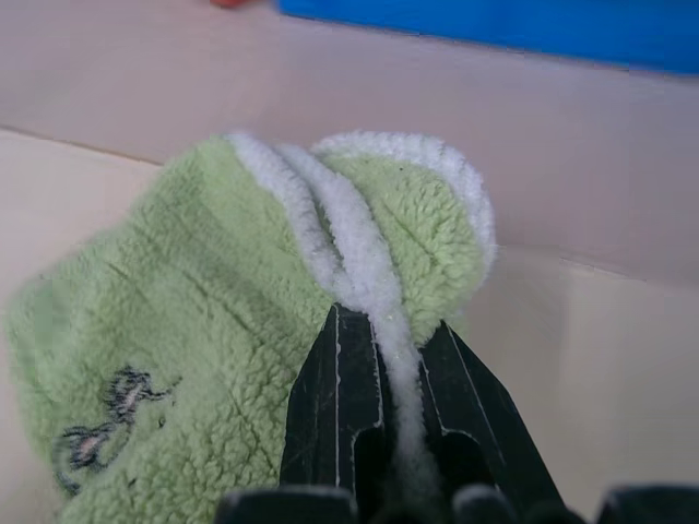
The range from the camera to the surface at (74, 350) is 10 centimeters.
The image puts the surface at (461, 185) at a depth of 9 centimeters.
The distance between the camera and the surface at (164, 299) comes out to 10 centimeters.
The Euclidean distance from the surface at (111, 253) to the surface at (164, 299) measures 2 centimeters.
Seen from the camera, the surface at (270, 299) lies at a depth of 10 centimeters.
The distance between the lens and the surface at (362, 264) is 8 centimeters.
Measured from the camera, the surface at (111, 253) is 11 centimeters away.
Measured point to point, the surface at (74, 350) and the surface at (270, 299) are 5 centimeters apart.
